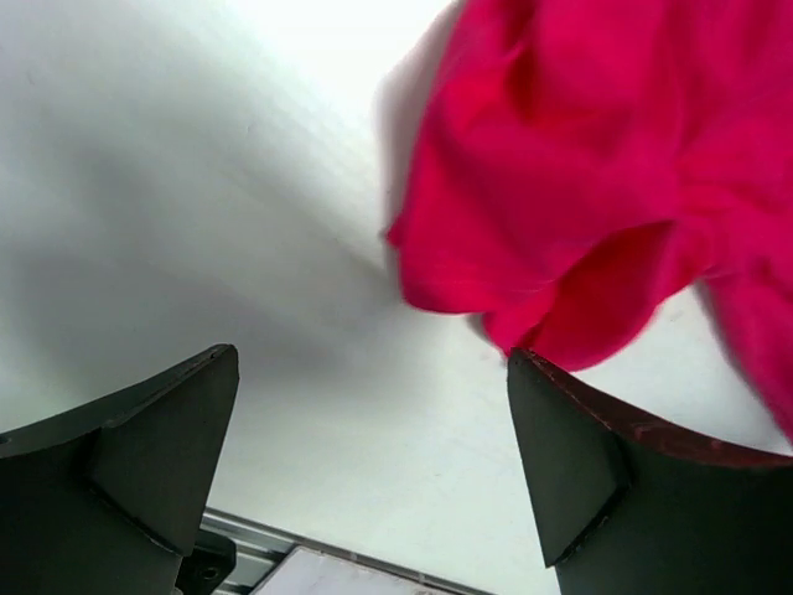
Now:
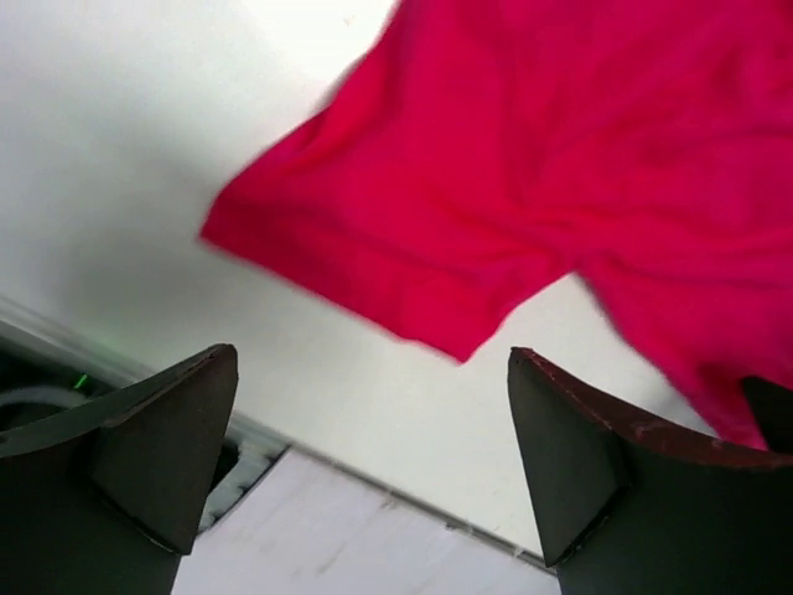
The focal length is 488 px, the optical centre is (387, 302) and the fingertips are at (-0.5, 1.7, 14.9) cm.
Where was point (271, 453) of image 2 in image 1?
[277, 553]
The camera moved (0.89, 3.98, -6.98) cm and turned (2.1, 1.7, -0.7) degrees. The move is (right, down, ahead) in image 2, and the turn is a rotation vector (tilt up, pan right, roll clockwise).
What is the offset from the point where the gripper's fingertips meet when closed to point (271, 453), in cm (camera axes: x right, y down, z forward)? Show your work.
Match in image 1: (277, 553)
Lens distortion: small
Corrected for the turn = (277, 553) rotated by (-2.1, -1.7, 0.7) degrees = (256, 577)
Disparity in y = 577 − 453 = 124 px
Pixels from centre = 577 − 302 = 275 px
Depth = (focal length × move down − pixels from centre × move ahead) ÷ disparity = (488 × 3.98 − 275 × (-6.98)) ÷ 124 = (1942.24 − (-1919.5)) ÷ 124 = 3861.74 ÷ 124 = 31.1 cm
Right of the camera = (x − centre x) × depth ÷ focal length = (271 − 387) × 31.1 ÷ 488 = -7.4 cm
Down from the camera = (y − centre y) × depth ÷ focal length = (453 − 302) × 31.1 ÷ 488 = 9.6 cm
Offset = (right, down, depth) − fingertips = (-7.4, 9.6, 31.1) − (-0.5, 1.7, 14.9) = (-6.9, 7.9, 16.2) cm
Between the fingers? no
